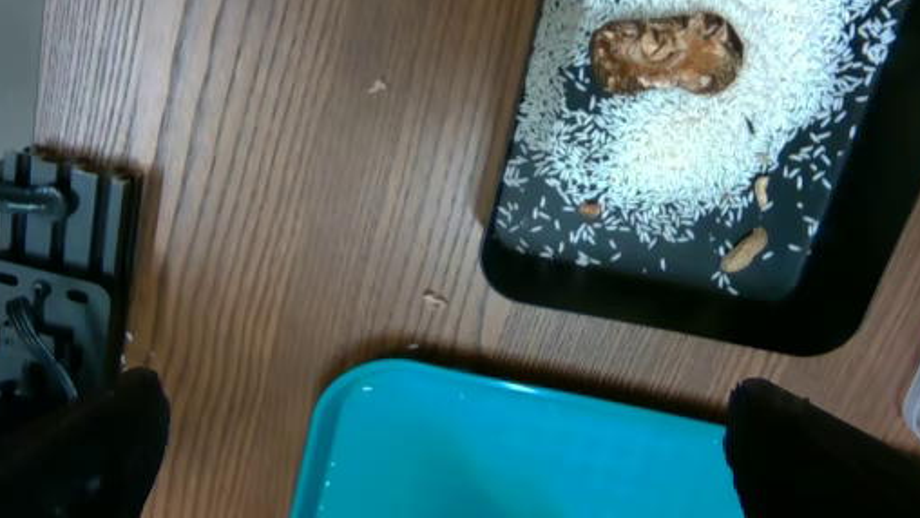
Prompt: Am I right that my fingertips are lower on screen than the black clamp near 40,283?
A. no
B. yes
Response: B. yes

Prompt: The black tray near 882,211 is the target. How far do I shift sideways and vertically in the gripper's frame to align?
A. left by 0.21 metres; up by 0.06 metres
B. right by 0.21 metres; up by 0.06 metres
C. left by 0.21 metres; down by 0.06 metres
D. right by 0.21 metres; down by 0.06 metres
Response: D. right by 0.21 metres; down by 0.06 metres

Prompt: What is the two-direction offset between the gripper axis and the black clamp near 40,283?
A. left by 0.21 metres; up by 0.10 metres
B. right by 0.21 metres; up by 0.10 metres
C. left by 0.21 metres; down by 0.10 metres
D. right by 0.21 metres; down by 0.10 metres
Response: C. left by 0.21 metres; down by 0.10 metres

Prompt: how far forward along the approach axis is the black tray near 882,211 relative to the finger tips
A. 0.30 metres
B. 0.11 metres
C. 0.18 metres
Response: C. 0.18 metres

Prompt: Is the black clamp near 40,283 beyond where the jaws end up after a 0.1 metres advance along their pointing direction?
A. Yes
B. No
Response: A. Yes

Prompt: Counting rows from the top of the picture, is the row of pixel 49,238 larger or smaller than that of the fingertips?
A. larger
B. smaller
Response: B. smaller

